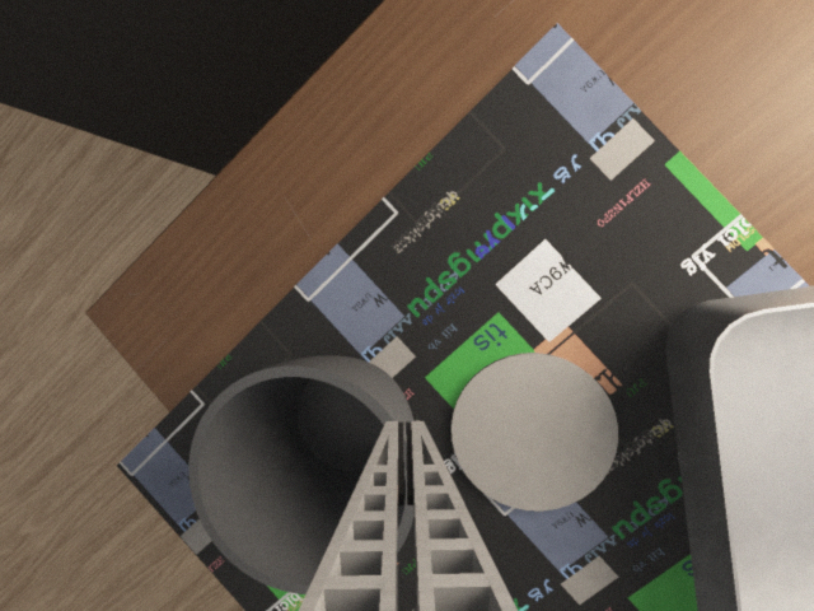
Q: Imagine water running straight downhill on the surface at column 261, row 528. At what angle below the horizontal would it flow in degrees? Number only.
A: 84
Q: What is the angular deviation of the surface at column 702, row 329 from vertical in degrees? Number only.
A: 0
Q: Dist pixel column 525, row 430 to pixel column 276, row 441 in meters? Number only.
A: 0.15
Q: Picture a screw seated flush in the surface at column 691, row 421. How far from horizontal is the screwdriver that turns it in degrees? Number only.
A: 0
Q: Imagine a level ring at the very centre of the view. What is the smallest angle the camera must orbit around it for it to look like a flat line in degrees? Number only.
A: 80
